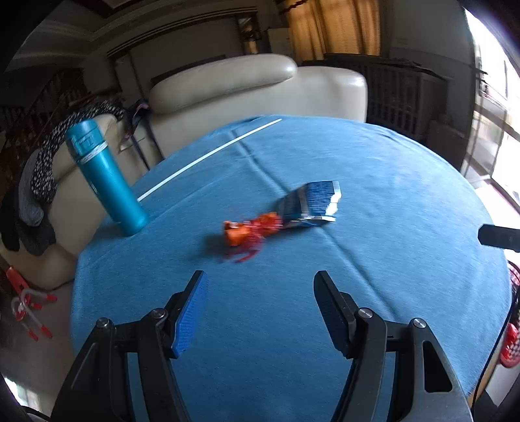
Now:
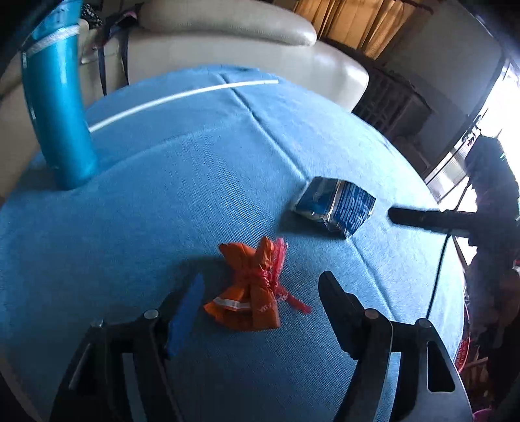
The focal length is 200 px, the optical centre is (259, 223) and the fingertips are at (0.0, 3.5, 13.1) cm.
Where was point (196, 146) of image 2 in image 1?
[208, 194]
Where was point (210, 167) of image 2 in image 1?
[216, 206]
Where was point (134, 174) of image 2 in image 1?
[169, 220]
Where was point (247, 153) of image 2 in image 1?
[242, 189]
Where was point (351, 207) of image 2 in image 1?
[315, 203]
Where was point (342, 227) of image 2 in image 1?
[315, 223]
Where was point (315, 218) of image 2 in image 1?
[294, 225]
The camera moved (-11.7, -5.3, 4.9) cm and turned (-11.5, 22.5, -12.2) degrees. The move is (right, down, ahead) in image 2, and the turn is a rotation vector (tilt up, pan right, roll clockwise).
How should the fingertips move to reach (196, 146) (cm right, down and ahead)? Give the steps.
Same point in image 1: (208, 194)
Lens distortion: small
With the camera's turn undone = (208, 194) rotated by (11.5, -22.5, 12.2) degrees = (118, 117)
Shift in x = 118 - 196 = -78 px
Pixels from centre = 118 - 259 = -141 px
Depth = (focal length * move right - pixels from centre * move ahead) / shift = (200 * (-11.7) - (-141) * 4.9) / (-78) = (-2340 - (-690.9)) / (-78) = -1649.1 / (-78) = 21.1 cm
Right of the camera: about -7.3 cm
Down from the camera: about -8.9 cm
Offset = (right, down, depth) - fingertips = (-7.3, -8.9, 21.1) - (0.0, 3.5, 13.1) = (-7.3, -12.4, 8.0) cm
Between the fingers? no
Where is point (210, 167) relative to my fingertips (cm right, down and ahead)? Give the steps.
Same point in image 1: (216, 206)
Lens distortion: small
With the camera's turn undone = (216, 206) rotated by (11.5, -22.5, 12.2) degrees = (128, 136)
Shift in x = 128 - 210 = -82 px
Pixels from centre = 128 - 259 = -131 px
Depth = (focal length * move right - pixels from centre * move ahead) / shift = (200 * (-11.7) - (-131) * 4.9) / (-82) = (-2340 - (-641.9)) / (-82) = -1698.1 / (-82) = 20.7 cm
Right of the camera: about -5.4 cm
Down from the camera: about -6.0 cm
Offset = (right, down, depth) - fingertips = (-5.4, -6.0, 20.7) - (0.0, 3.5, 13.1) = (-5.4, -9.5, 7.6) cm
Between the fingers? no
